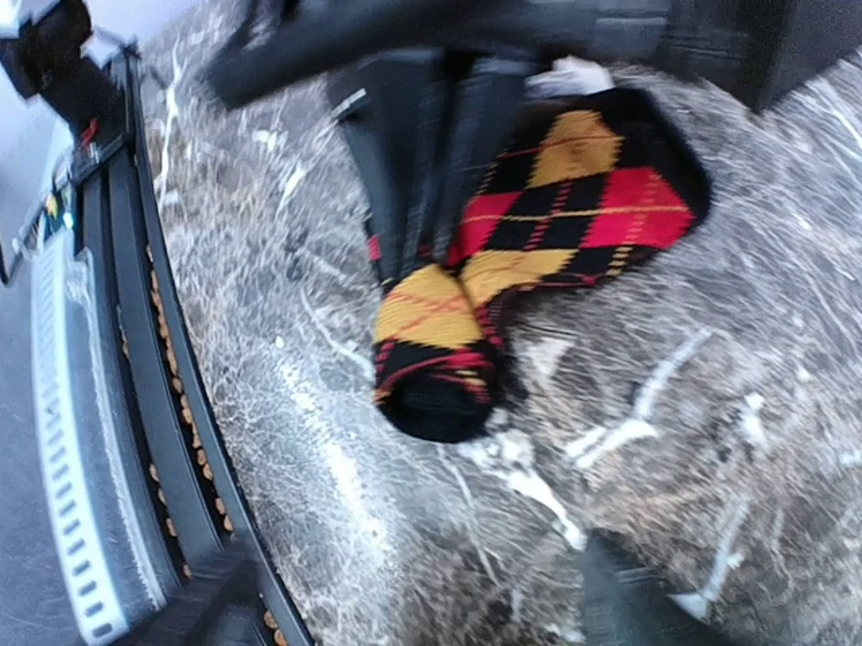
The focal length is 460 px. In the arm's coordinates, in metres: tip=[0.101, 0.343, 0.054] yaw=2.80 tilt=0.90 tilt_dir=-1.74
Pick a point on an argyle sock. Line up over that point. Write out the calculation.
Argyle sock: at (597, 185)
Spot straight below the gripper: (453, 546)
Error right in the image: about 0.065 m
Error up in the image: about 0.129 m
Image right, in the arm's axes = (cos(yaw), sin(yaw)) = (cos(2.80), sin(2.80)) = (-0.942, 0.335)
Image up, in the arm's axes = (-sin(yaw), cos(yaw)) = (-0.335, -0.942)
Move = error right * image right + error up * image up = 0.065 * (-0.942, 0.335) + 0.129 * (-0.335, -0.942) = (-0.104, -0.100) m
Target = tip + move = (0.101, 0.343) + (-0.104, -0.100) = (-0.003, 0.243) m
Distance to move = sqrt((-0.104)^2 + (-0.100)^2) = 0.144 m
Lined up to begin with (within 0.02 m)? 0.144 >= 0.02, so no
